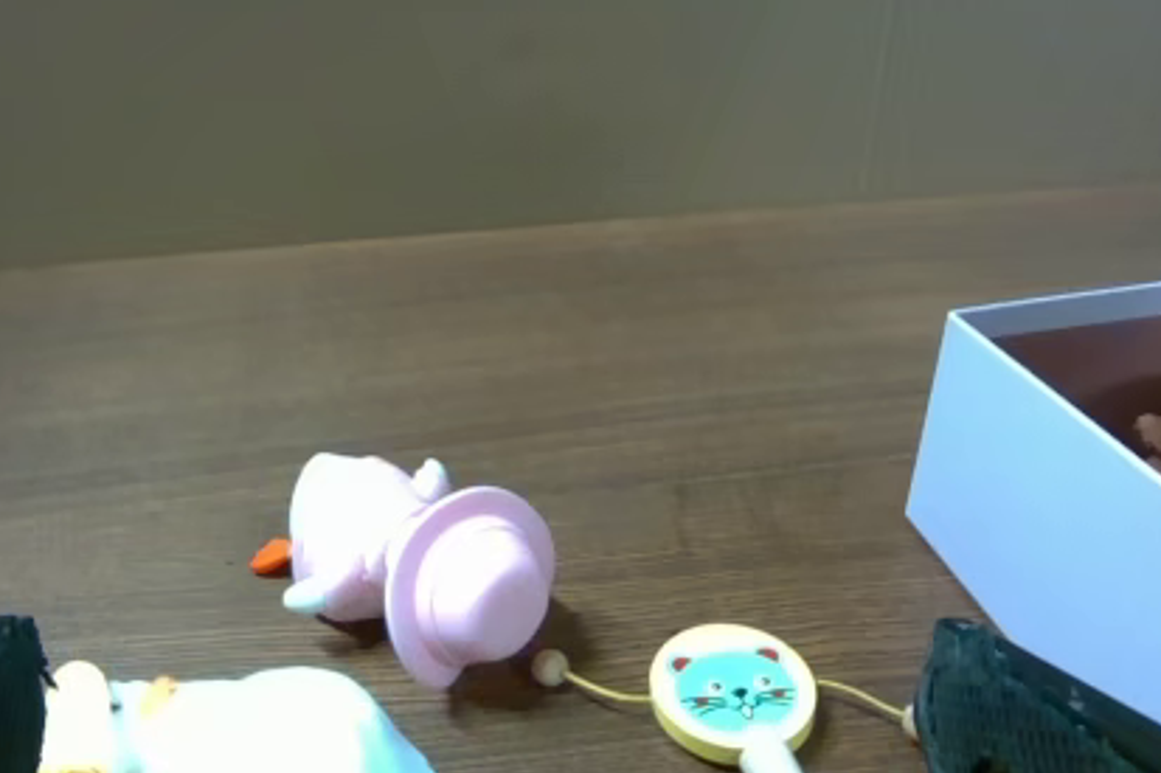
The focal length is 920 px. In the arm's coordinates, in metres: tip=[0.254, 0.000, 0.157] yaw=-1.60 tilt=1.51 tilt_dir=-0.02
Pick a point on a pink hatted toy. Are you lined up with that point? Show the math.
Pink hatted toy: pixel (417, 552)
Going straight down, the gripper lands: below the picture
Gap right in the picture ≈ -0.029 m
Gap up in the picture ≈ 0.144 m
Picture right, in the arm's axes = (cos(yaw), sin(yaw)) = (cos(-1.60), sin(-1.60)) = (-0.029, -1.000)
Picture up, in the arm's axes = (-sin(yaw), cos(yaw)) = (1.000, -0.029)
Move = gap right * picture right + gap up * picture up = -0.029 * (-0.029, -1.000) + 0.144 * (1.000, -0.029) = (0.145, 0.025) m
New position = tip + move = (0.254, 0.000) + (0.145, 0.025) = (0.399, 0.025) m
Distance to move = sqrt(0.145^2 + 0.025^2) = 0.147 m
Lined up (within 0.02 m)? 0.147 >= 0.02, so no
